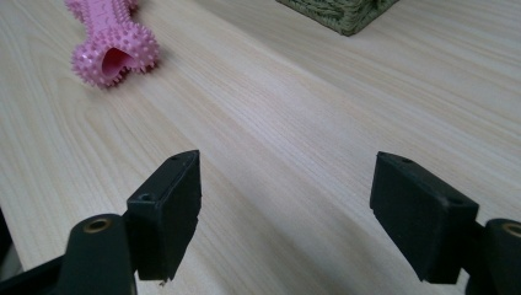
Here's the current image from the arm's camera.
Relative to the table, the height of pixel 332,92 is 0 cm.
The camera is 13 cm above the table.
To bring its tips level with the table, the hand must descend 3 cm.
